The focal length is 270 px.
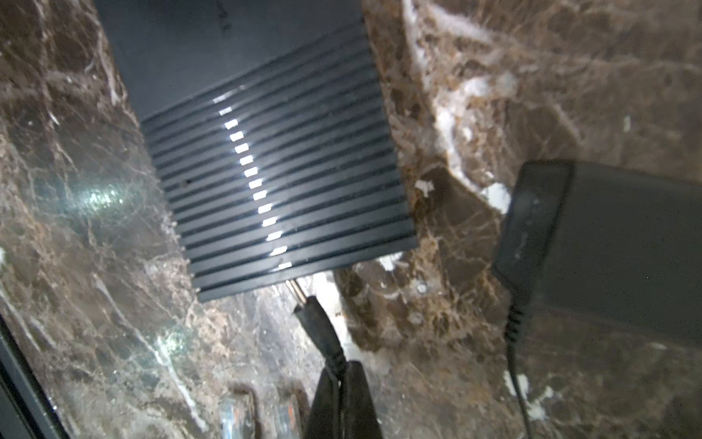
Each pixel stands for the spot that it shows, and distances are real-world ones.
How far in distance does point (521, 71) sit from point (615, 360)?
9.4 cm

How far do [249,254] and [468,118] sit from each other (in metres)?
0.075

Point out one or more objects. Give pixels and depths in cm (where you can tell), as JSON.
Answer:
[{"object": "black barrel plug", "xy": [315, 321]}, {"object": "switch", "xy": [279, 180], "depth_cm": 7.0}, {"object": "black power adapter", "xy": [608, 243], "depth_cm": 6.3}]

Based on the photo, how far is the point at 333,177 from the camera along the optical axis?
0.068 meters

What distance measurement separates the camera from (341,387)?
0.082 m

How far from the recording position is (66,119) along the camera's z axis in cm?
10.4

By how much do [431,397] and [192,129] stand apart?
4.62 inches

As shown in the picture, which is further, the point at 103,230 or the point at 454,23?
the point at 103,230

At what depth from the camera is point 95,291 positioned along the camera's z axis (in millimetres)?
117

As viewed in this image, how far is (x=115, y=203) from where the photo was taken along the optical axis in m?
0.108

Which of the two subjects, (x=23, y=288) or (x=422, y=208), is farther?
(x=23, y=288)

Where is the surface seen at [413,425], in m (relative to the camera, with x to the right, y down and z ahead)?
(0.024, 0.076, 0.106)

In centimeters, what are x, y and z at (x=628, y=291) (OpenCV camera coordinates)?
(6.4, 1.6, 6.4)

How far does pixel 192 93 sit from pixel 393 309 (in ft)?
0.293

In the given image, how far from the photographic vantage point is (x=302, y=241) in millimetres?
70

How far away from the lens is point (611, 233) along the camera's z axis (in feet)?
0.204

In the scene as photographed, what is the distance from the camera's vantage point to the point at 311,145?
68mm

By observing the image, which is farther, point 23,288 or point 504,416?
point 23,288
